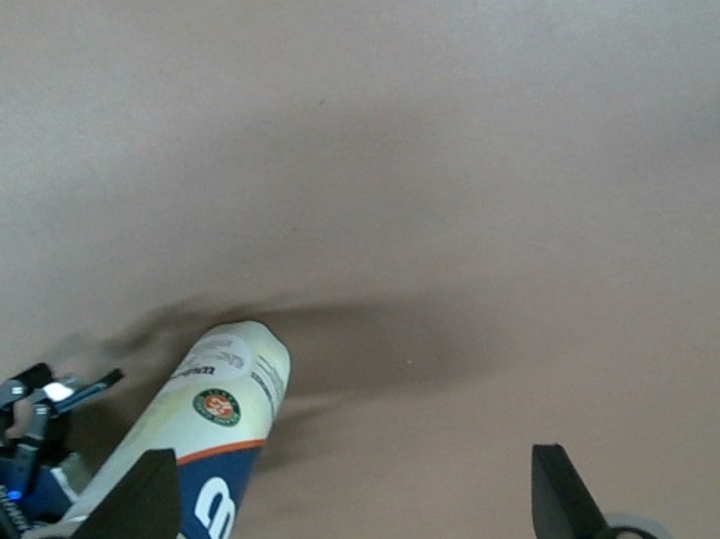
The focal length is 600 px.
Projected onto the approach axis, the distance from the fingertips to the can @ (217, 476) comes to 129 mm.
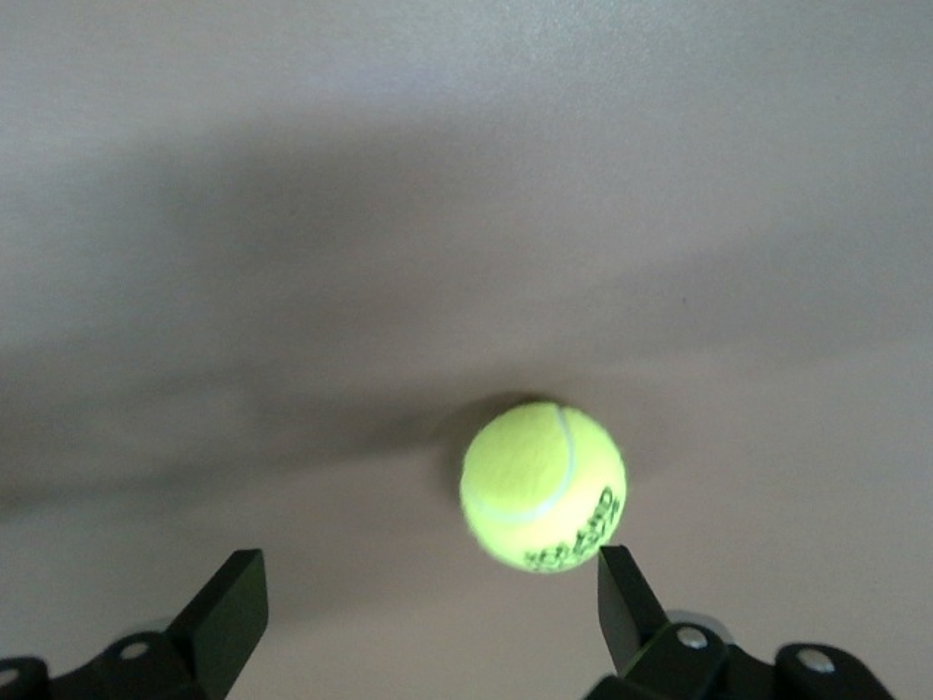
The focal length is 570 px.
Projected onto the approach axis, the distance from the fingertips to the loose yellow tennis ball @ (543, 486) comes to 50 mm.
